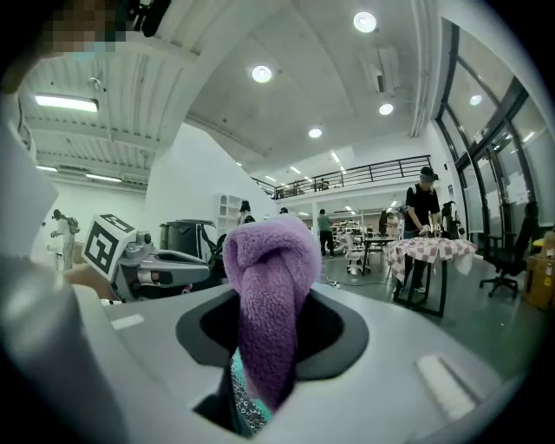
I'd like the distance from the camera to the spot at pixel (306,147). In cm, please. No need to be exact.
664 cm.
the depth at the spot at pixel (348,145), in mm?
5113 mm.
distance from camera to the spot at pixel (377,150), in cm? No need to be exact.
446 cm.
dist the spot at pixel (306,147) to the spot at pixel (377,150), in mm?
3591 mm.
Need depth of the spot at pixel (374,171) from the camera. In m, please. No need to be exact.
4.56 m.
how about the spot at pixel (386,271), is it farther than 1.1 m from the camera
Yes.
